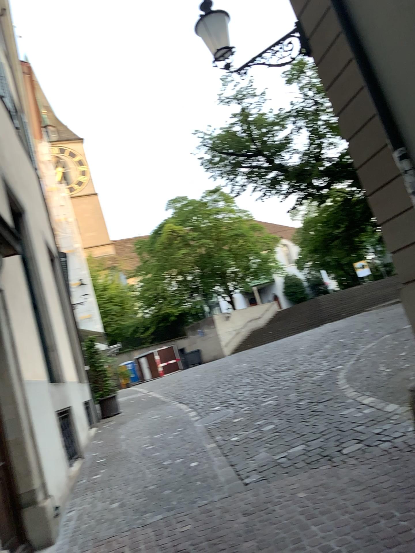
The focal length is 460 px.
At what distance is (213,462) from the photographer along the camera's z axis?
4.98m

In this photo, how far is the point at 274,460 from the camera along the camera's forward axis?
15.3 ft

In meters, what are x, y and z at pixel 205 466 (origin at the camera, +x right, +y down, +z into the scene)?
(-0.03, 2.05, 4.93)

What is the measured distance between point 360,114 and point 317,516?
3.56m

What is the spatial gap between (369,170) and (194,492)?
3.57 meters

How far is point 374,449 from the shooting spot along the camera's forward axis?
425 cm

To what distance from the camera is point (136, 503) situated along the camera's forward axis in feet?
14.6

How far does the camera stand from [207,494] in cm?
426

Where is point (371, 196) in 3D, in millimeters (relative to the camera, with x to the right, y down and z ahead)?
(1667, -800, 4699)

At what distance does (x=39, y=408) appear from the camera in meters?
4.73

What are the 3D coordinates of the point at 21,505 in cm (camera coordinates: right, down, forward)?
(-170, 210, 420)

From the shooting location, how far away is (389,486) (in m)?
3.44

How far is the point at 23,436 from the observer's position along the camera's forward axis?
4.40 meters

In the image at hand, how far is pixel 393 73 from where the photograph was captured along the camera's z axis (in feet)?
12.6
